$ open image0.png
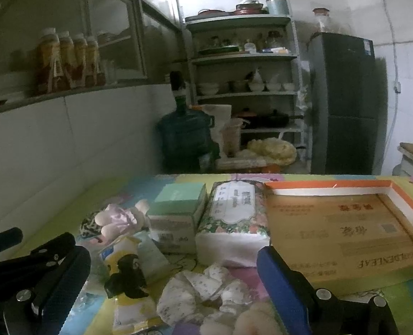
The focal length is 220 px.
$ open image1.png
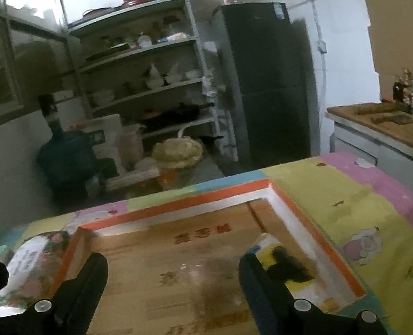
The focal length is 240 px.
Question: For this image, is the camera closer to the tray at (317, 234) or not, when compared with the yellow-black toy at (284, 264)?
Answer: no

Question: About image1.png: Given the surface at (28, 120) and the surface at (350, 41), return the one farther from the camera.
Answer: the surface at (350, 41)

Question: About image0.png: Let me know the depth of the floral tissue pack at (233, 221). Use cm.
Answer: around 24.8 cm

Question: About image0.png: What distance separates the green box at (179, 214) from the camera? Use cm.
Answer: around 26.1 cm

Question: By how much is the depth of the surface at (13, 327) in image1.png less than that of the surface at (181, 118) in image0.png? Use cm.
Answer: 100.4 cm

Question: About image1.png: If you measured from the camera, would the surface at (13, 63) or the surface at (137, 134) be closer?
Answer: the surface at (13, 63)

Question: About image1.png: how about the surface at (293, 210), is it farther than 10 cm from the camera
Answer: yes

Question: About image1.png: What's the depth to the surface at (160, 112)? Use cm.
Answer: around 201.8 cm

